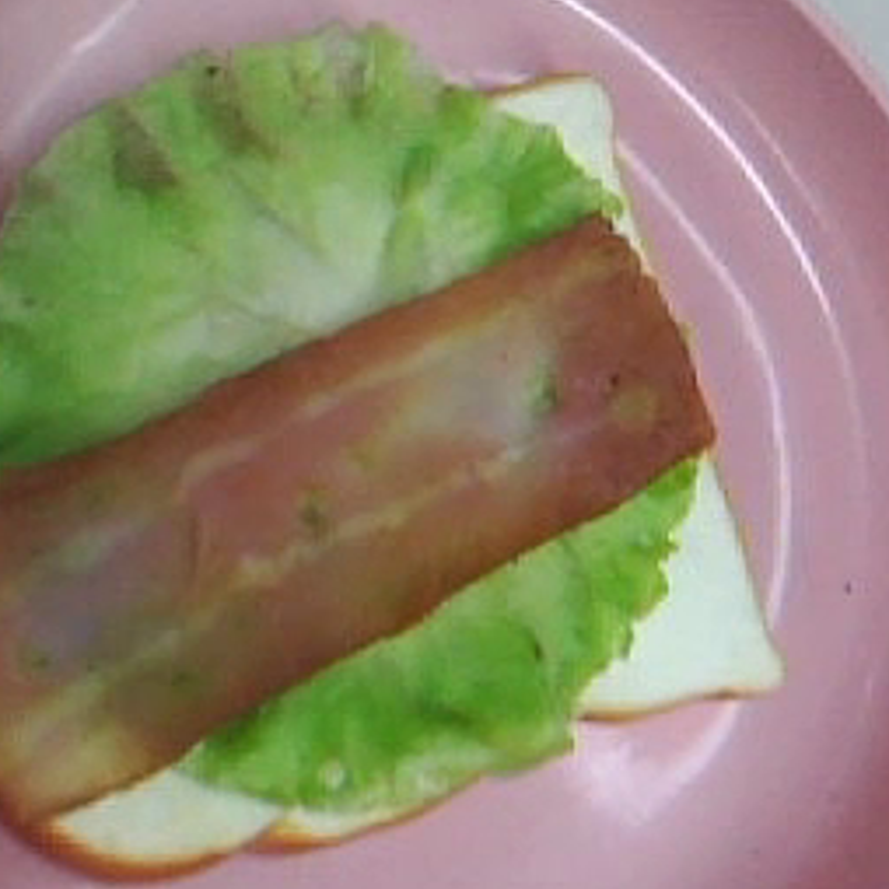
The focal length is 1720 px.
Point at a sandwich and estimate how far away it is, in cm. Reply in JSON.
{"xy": [285, 484], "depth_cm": 24.6}
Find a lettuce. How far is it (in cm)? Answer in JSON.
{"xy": [292, 187], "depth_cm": 25.7}
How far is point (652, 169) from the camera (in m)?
0.304
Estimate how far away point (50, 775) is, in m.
0.234
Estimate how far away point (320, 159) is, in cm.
25.9
